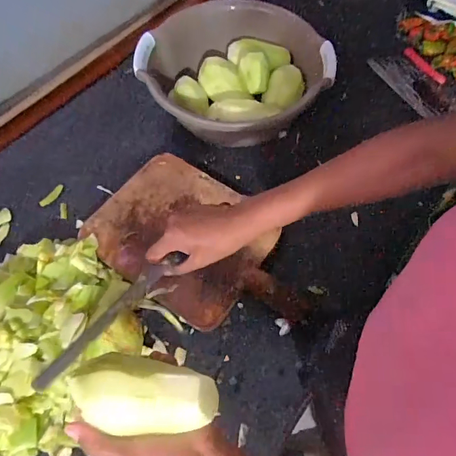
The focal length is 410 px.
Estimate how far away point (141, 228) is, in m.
0.69
